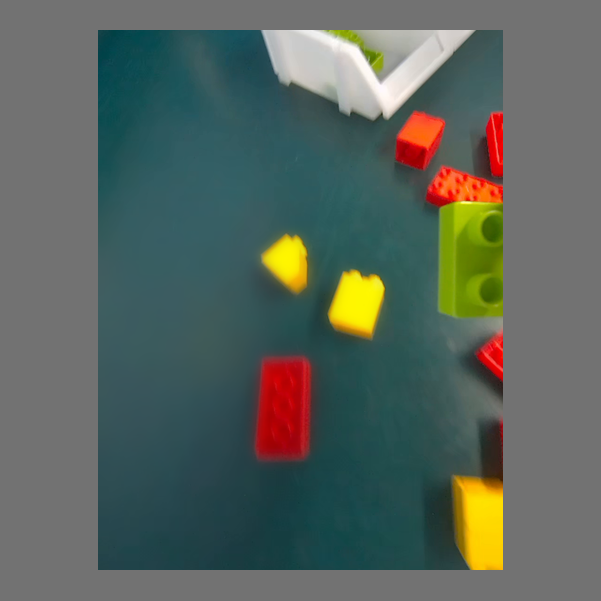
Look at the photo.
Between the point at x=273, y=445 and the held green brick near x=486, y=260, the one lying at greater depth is the point at x=273, y=445.
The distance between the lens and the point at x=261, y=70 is 38.7 cm.
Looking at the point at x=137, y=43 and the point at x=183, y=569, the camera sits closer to the point at x=183, y=569.
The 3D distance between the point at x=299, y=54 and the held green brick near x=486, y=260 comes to 34.2 cm.
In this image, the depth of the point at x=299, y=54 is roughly 30.9 cm.
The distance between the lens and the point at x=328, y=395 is 26.1 cm.
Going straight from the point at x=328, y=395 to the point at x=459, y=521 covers 11.4 cm.
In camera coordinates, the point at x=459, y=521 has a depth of 21.6 cm.
